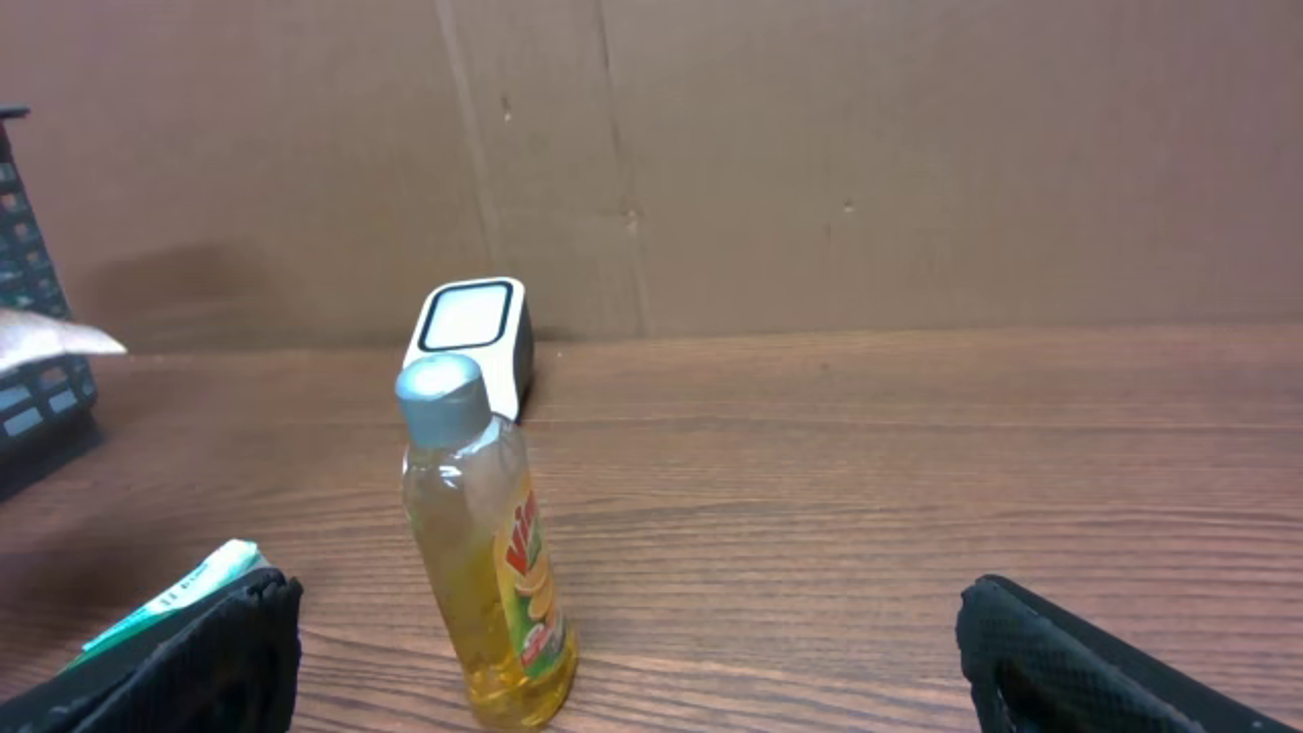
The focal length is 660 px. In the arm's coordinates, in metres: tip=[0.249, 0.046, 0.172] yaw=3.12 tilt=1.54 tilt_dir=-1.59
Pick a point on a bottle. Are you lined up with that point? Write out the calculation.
Bottle: pixel (469, 491)
Going straight down, the gripper lands: below the picture
Error right in the picture: about -0.074 m
Error up in the picture: about 0.126 m
Picture right, in the arm's axes = (cos(yaw), sin(yaw)) = (cos(3.12), sin(3.12)) = (-1.000, 0.022)
Picture up, in the arm's axes = (-sin(yaw), cos(yaw)) = (-0.022, -1.000)
Move = error right * picture right + error up * picture up = -0.074 * (-1.000, 0.022) + 0.126 * (-0.022, -1.000) = (0.071, -0.128) m
Target = tip + move = (0.249, 0.046) + (0.071, -0.128) = (0.320, -0.082) m
Distance to move = sqrt(0.071^2 + (-0.128)^2) = 0.146 m
Lined up (within 0.02 m)? 0.146 >= 0.02, so no
